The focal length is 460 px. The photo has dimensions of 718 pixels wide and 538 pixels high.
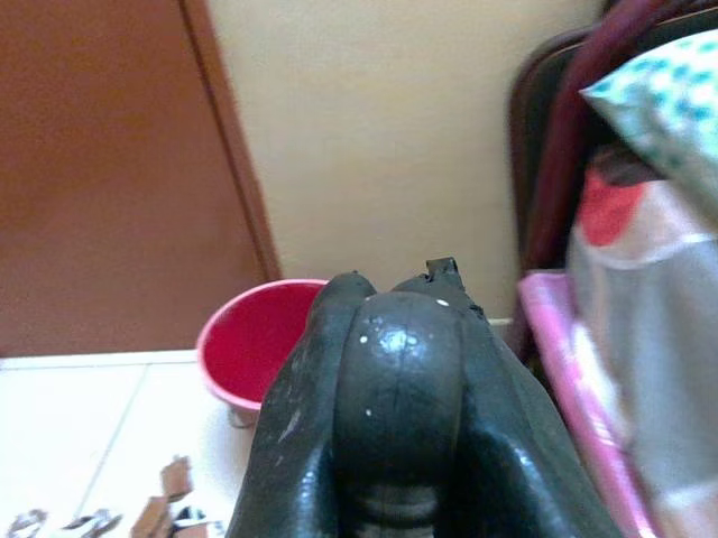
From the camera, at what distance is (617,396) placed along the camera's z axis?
501mm

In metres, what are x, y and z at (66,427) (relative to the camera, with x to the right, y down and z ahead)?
(-0.623, 0.355, 0.963)

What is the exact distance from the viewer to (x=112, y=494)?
0.84 m

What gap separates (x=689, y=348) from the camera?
396 millimetres

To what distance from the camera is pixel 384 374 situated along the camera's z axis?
57 millimetres

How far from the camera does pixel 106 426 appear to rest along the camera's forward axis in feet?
3.12

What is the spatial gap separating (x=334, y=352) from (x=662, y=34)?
1.972 feet

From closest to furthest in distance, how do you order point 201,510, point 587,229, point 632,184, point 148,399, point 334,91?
point 632,184 → point 587,229 → point 334,91 → point 201,510 → point 148,399

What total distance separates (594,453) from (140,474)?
0.79 m

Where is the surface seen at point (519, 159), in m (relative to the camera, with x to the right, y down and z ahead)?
(0.237, -0.150, 0.674)

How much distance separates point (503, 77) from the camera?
25.80 inches

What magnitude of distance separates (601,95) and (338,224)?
0.47m

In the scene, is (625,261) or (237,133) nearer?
(625,261)

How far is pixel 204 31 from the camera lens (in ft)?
2.11

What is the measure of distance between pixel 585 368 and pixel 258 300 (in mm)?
537

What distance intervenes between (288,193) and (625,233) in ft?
1.74

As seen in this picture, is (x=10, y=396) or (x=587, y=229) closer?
(x=587, y=229)

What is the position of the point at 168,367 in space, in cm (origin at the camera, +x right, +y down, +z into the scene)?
(-44.4, 24.7, 105.5)

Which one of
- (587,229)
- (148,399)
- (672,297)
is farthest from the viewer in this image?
(148,399)

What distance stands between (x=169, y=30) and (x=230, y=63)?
9.0 centimetres

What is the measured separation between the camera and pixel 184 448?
89.4 cm

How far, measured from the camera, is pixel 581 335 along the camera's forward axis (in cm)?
58.6

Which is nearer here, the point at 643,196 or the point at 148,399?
the point at 643,196
